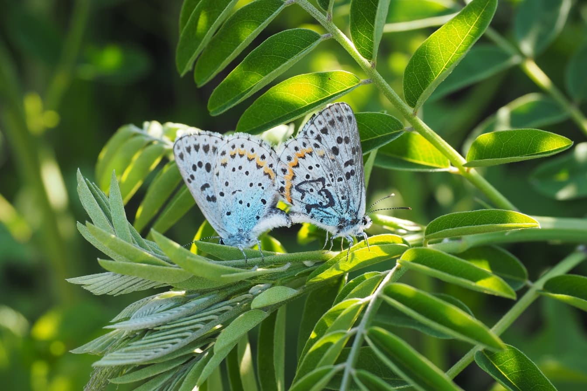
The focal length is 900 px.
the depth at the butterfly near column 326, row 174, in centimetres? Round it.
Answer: around 15 cm
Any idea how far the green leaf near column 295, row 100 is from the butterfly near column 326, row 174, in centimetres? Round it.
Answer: around 2 cm
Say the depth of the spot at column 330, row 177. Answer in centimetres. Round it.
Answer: around 15 cm
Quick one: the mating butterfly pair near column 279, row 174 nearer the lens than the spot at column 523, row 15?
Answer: yes
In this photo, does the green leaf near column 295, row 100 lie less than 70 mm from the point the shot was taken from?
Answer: no
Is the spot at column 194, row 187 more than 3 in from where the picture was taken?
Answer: yes
